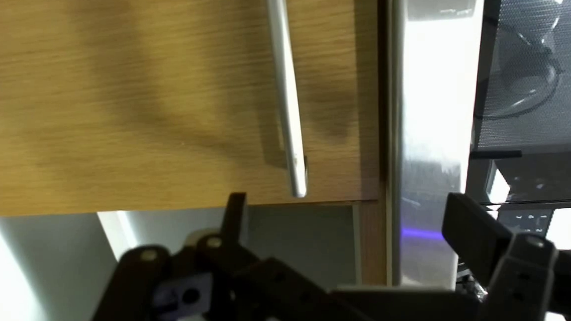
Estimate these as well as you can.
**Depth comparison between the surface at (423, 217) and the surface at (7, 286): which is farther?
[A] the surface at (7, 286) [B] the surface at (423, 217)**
[A] the surface at (7, 286)

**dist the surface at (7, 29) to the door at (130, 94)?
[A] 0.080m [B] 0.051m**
[A] 0.080m

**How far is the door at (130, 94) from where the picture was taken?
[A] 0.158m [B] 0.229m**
[B] 0.229m

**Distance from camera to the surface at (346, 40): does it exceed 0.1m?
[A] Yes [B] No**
[A] Yes

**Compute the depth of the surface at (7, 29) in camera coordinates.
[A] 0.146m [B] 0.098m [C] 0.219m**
[C] 0.219m

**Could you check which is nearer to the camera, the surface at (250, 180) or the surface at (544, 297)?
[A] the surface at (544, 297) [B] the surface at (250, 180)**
[A] the surface at (544, 297)

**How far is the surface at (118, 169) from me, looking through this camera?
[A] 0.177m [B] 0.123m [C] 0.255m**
[C] 0.255m

